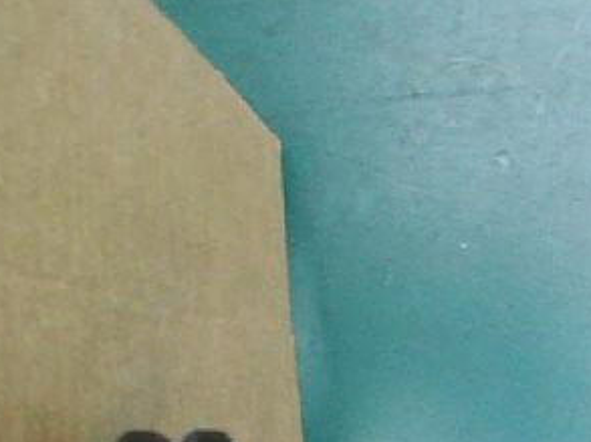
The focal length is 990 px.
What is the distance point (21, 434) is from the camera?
111mm

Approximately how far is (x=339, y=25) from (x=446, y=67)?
0.102 ft

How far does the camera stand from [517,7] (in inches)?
10.72

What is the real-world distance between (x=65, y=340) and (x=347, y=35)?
0.574 ft

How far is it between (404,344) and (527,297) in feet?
0.111

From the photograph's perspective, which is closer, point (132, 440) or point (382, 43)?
point (132, 440)

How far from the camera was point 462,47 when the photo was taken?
27.5cm

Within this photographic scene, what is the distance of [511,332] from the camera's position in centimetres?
27.2

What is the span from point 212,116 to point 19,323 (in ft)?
0.329

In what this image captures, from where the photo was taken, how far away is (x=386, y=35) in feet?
0.913

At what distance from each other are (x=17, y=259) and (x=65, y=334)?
15mm

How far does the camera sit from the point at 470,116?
10.80 inches

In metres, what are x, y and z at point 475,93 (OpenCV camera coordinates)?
(0.047, -0.034, 0.274)

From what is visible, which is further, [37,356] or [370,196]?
[370,196]

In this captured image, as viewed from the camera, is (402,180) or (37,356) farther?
(402,180)

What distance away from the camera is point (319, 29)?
282 mm

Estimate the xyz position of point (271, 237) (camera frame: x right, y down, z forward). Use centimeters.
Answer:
(-0.6, 0.4, 25.1)

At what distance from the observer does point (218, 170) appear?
0.206 meters

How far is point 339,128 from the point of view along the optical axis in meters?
0.280

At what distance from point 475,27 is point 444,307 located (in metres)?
0.075

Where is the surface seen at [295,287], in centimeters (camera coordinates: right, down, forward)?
(0.0, 1.9, 28.2)
